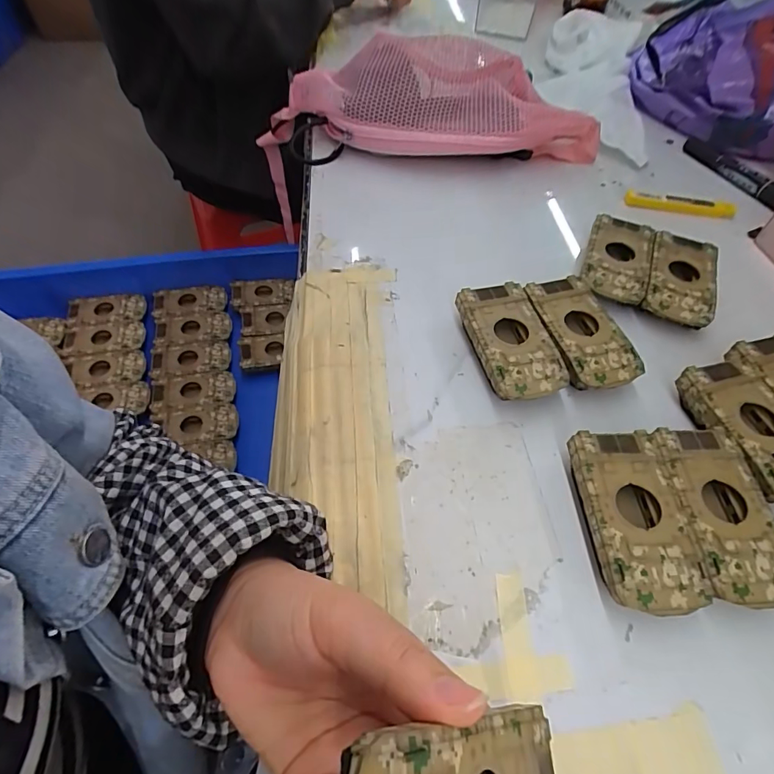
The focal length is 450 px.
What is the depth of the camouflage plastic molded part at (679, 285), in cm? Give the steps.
Edges: (692, 239), (675, 323)
Actual size: about 6.9 cm
Size in the image = sqrt((692 - 675)^2 + (323 - 239)^2) = 86 px
Depth = focal length * actual size / size in the image = 450 * 6.9 / 86 = 36.1 cm
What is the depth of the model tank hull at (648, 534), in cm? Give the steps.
Edges: (602, 434), (668, 616)
Actual size: about 10.9 cm
Size in the image = sqrt((668 - 602)^2 + (616 - 434)^2) = 194 px
Depth = focal length * actual size / size in the image = 450 * 10.9 / 194 = 25.3 cm
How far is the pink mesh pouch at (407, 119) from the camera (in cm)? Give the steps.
Edges: (277, 202), (595, 118)
Actual size: about 34.0 cm
Size in the image = sqrt((595 - 277)^2 + (202 - 118)^2) = 329 px
Depth = focal length * actual size / size in the image = 450 * 34.0 / 329 = 46.5 cm
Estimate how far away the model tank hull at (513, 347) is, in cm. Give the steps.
Edges: (485, 287), (537, 397)
Actual size: about 8.8 cm
Size in the image = sqrt((537 - 485)^2 + (397 - 287)^2) = 122 px
Depth = focal length * actual size / size in the image = 450 * 8.8 / 122 = 32.5 cm
